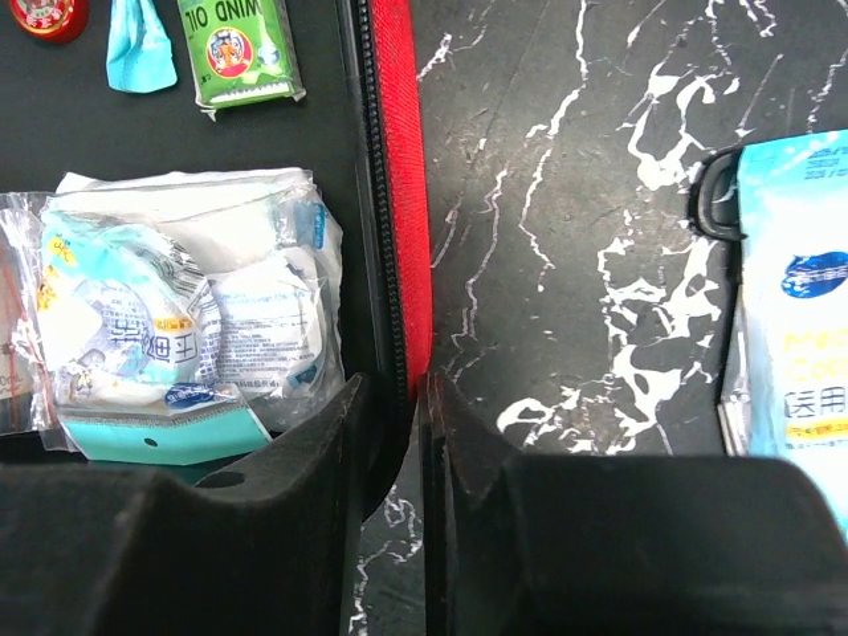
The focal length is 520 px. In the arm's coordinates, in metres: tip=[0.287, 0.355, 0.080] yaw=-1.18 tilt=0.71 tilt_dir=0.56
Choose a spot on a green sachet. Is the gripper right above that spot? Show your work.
Green sachet: pixel (240, 39)
Going straight down, the gripper lands at: (396, 381)
Gap right in the image ~ -0.057 m
Gap up in the image ~ 0.103 m
Image right, in the arm's axes = (cos(yaw), sin(yaw)) = (cos(-1.18), sin(-1.18)) = (0.381, -0.925)
Image up, in the arm's axes = (-sin(yaw), cos(yaw)) = (0.925, 0.381)
Move = gap right * image right + gap up * image up = -0.057 * (0.381, -0.925) + 0.103 * (0.925, 0.381) = (0.074, 0.092) m
Target = tip + move = (0.287, 0.355) + (0.074, 0.092) = (0.361, 0.447) m
Distance to move = sqrt(0.074**2 + 0.092**2) = 0.118 m
Lined up (within 0.02 m)? 0.118 >= 0.02, so no
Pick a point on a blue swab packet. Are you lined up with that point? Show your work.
Blue swab packet: pixel (139, 62)
Going straight down, the gripper lands at: (396, 381)
Gap right in the image ~ -0.101 m
Gap up in the image ~ 0.101 m
Image right, in the arm's axes = (cos(yaw), sin(yaw)) = (cos(-1.18), sin(-1.18)) = (0.381, -0.925)
Image up, in the arm's axes = (-sin(yaw), cos(yaw)) = (0.925, 0.381)
Move = gap right * image right + gap up * image up = -0.101 * (0.381, -0.925) + 0.101 * (0.925, 0.381) = (0.055, 0.132) m
Target = tip + move = (0.287, 0.355) + (0.055, 0.132) = (0.342, 0.487) m
Distance to move = sqrt(0.055**2 + 0.132**2) = 0.143 m
Lined up (within 0.02 m)? 0.143 >= 0.02, so no
